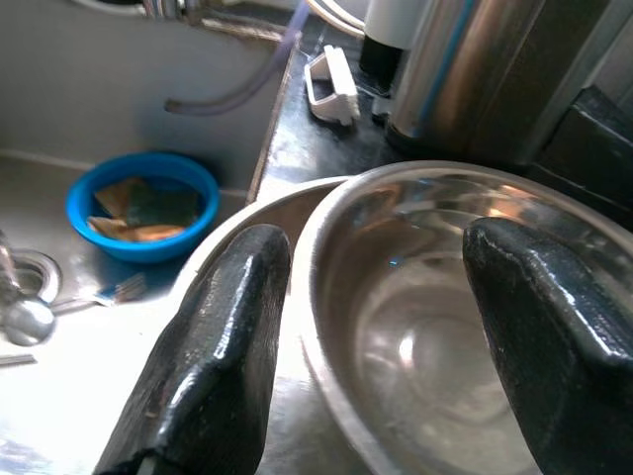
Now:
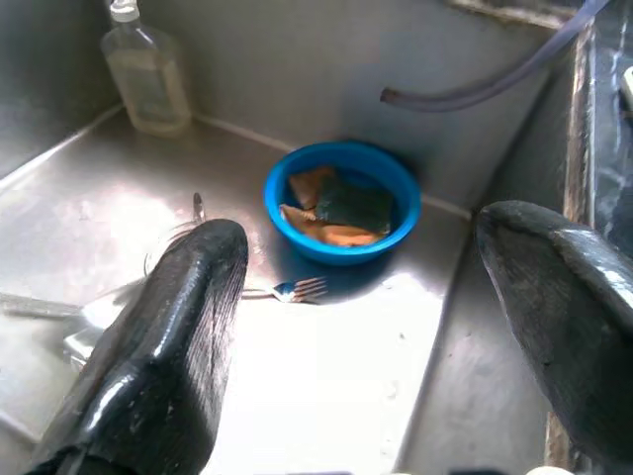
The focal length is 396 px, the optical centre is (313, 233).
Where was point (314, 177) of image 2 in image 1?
[121, 189]
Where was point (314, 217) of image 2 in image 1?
[124, 223]
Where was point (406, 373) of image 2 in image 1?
hidden
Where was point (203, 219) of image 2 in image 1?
[7, 252]
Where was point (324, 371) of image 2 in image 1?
hidden
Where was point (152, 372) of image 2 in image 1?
on the gripper
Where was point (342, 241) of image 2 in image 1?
[154, 237]
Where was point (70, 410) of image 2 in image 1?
on the gripper
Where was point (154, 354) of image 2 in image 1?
on the gripper
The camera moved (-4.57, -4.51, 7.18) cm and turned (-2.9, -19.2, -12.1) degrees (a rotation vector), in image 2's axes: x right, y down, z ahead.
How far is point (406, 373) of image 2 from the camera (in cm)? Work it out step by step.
In image 1: hidden, so can't triangulate
Depth: about 33.3 cm
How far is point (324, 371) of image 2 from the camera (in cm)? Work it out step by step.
In image 1: hidden, so can't triangulate
Depth: about 33.3 cm
